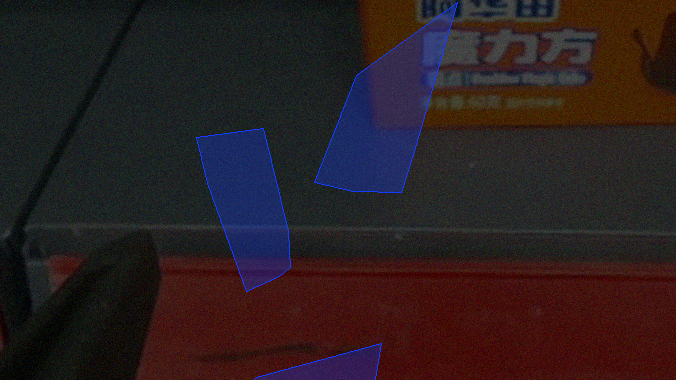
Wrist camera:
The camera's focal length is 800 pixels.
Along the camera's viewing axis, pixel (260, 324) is 219 millimeters out.
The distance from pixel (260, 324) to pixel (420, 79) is 86 millimeters.
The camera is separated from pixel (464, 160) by 241 millimeters.
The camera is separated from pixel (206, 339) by 221 millimeters.
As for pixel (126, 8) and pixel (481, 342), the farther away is pixel (126, 8).
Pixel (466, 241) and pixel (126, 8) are 177 millimeters apart.
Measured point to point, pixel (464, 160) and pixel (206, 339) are 91 millimeters apart.
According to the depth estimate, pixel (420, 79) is 242 millimeters from the camera.
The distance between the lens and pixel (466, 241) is 217 millimeters.
